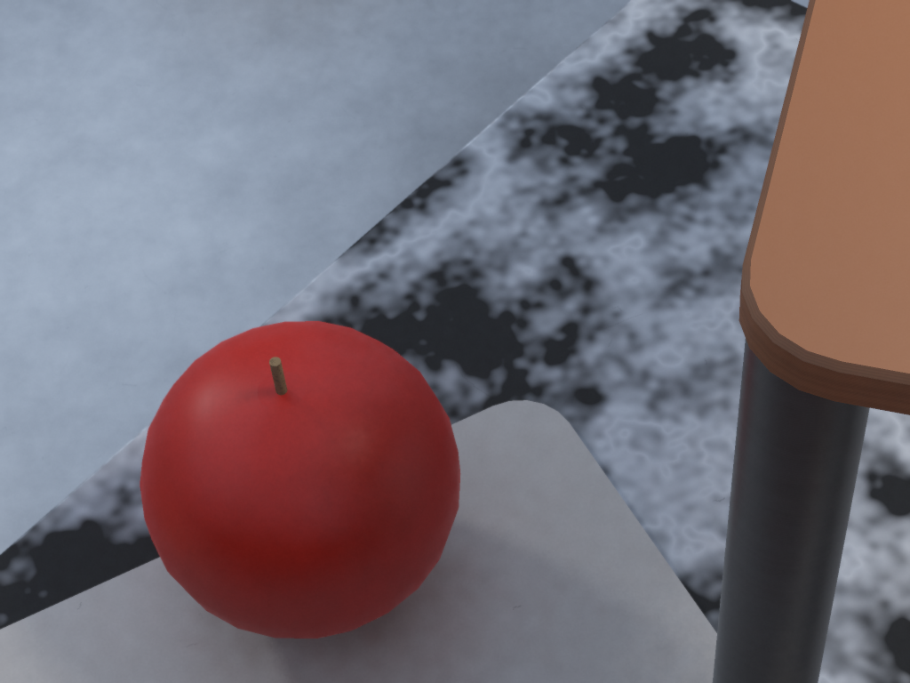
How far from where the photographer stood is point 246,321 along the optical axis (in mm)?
1560

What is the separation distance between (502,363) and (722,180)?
8.9cm

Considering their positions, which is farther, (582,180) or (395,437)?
(582,180)

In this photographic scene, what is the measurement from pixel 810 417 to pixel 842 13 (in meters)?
0.06

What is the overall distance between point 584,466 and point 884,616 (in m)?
0.08

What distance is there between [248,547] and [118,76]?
1.43m

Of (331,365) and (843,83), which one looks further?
(331,365)

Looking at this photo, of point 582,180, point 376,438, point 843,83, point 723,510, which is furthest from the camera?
point 582,180

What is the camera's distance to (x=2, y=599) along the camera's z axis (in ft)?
1.48

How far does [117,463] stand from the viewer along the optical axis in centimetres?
47.5

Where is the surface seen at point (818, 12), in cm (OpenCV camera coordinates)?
(5.3, -4.8, 26.9)

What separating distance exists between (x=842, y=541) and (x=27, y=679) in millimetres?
221

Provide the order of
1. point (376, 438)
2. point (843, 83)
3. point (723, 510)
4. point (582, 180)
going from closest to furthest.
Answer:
point (843, 83) < point (376, 438) < point (723, 510) < point (582, 180)

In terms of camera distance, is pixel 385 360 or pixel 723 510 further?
pixel 723 510

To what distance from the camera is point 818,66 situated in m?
0.26

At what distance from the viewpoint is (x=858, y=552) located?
444mm

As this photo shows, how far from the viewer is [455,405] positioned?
480mm

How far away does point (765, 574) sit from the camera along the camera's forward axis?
0.29 m

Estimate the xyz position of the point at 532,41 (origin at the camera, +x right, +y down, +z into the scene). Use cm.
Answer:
(7.4, -28.6, 175.5)

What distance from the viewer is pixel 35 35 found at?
1806 mm

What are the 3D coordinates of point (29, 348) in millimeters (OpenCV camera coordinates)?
(-360, 6, 1556)

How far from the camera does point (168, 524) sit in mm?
401

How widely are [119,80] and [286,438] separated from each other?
4.664 feet
